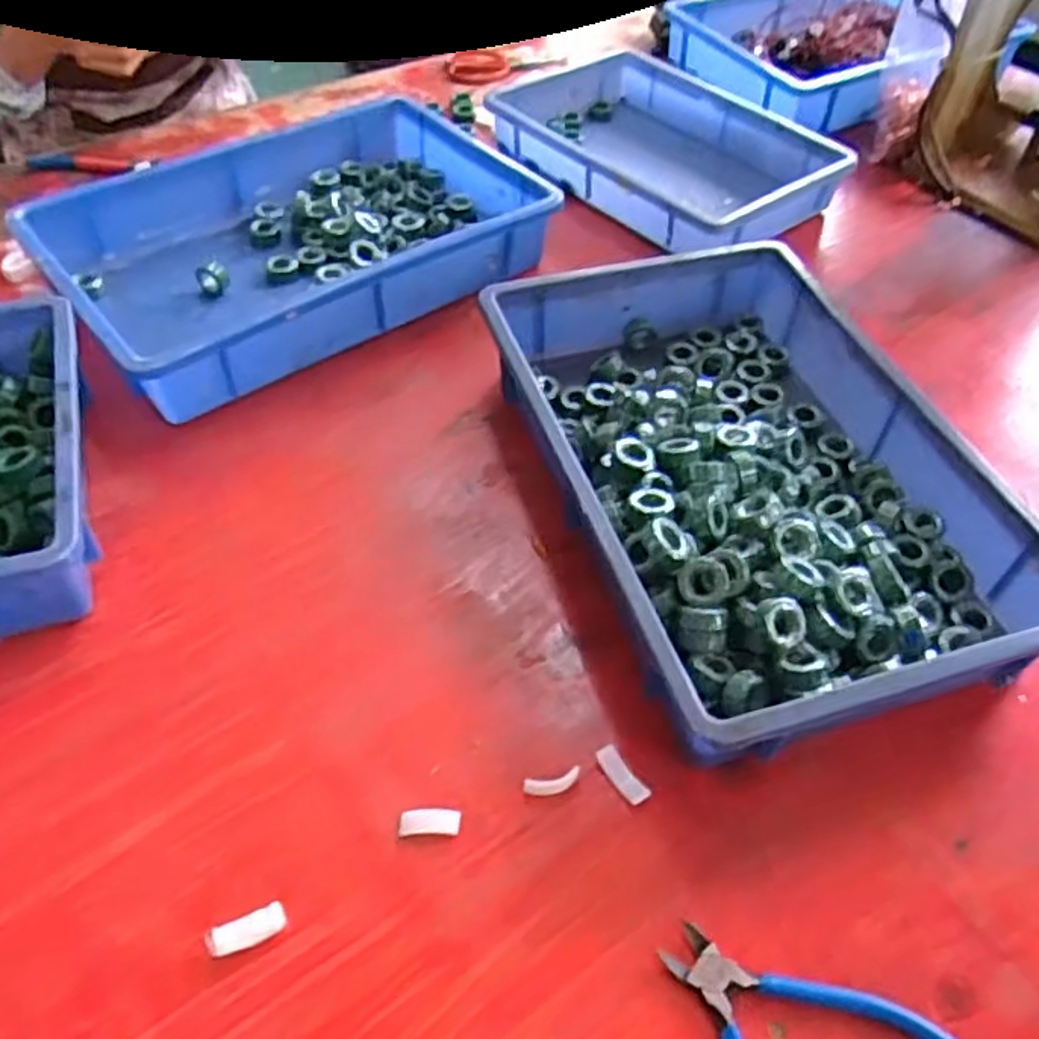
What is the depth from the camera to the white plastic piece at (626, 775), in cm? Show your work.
Edges: (599, 748), (643, 802)
Real size across the line of sight ≈ 4.2 cm
Size in pixels = √((643 - 599)² + (802 - 748)²) = 70 px
Focal length ≈ 850 px
Depth = focal length × real size / size in pixels = 850 × 4.2 / 70 = 51.0 cm
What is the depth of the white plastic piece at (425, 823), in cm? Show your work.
Edges: (398, 823), (461, 821)
Real size across the line of sight ≈ 3.7 cm
Size in pixels = √((461 - 398)² + (823 - 821)²) = 63 px
Depth = focal length × real size / size in pixels = 850 × 3.7 / 63 = 49.9 cm
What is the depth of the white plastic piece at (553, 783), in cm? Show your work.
Edges: (522, 789), (580, 774)
Real size across the line of sight ≈ 3.6 cm
Size in pixels = √((580 - 522)² + (789 - 774)²) = 60 px
Depth = focal length × real size / size in pixels = 850 × 3.6 / 60 = 51.0 cm
